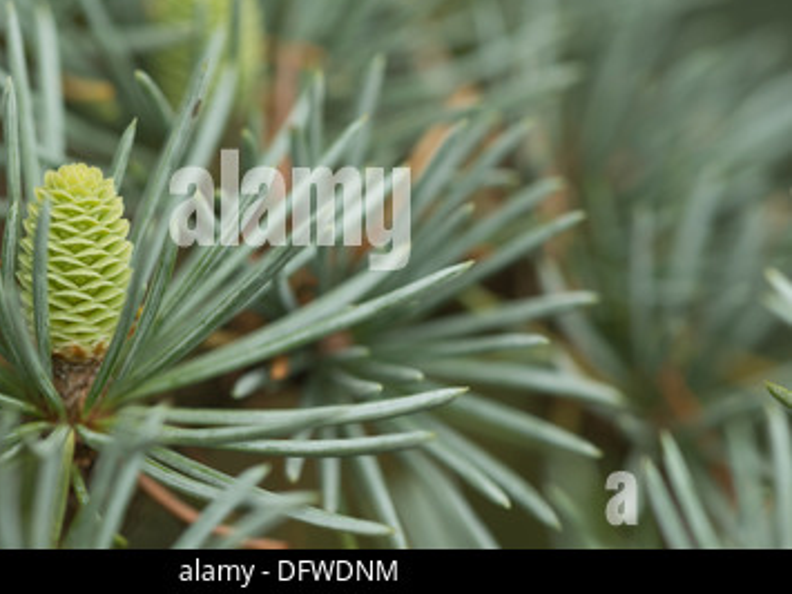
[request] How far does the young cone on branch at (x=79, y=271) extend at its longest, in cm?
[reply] 2.0 centimetres
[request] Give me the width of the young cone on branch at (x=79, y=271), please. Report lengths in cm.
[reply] 0.9 centimetres
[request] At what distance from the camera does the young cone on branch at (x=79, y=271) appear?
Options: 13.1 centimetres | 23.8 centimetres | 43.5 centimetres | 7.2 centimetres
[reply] 13.1 centimetres
